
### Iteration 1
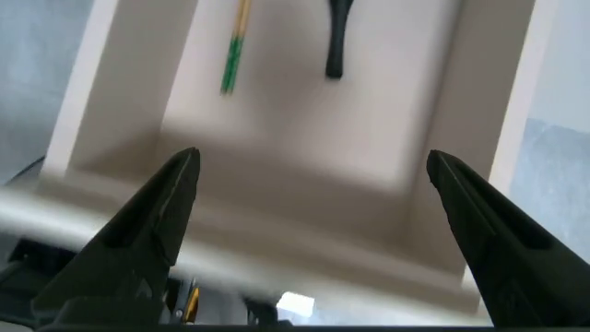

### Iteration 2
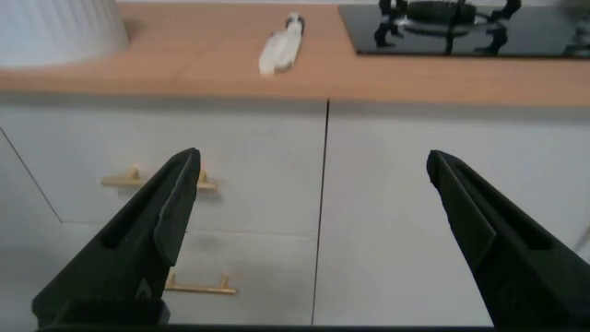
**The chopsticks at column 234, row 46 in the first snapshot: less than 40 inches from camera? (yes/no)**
Yes.

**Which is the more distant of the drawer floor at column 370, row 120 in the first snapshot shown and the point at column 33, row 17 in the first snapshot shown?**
The point at column 33, row 17 in the first snapshot shown.

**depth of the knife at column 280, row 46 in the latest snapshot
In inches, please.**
15.3 inches.

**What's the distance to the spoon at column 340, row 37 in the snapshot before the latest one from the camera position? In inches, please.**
15.3 inches.

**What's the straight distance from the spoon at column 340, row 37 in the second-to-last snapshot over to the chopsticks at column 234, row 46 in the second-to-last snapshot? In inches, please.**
5.5 inches.

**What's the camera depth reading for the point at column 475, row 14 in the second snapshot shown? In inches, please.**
21.7 inches.

